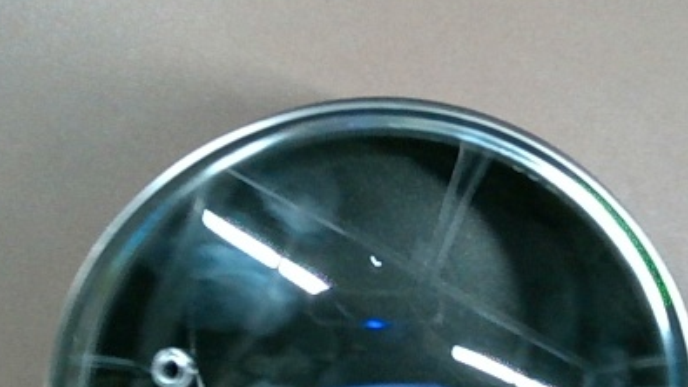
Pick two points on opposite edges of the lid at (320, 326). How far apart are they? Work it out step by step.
True size ≈ 15.8 cm
Edge pixels: (61, 331), (687, 321)
Apparent size = √((687 - 61)² + (331 - 321)²) = 626 px
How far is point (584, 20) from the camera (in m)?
0.25
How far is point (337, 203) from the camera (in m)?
0.22
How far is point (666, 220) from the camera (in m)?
0.26
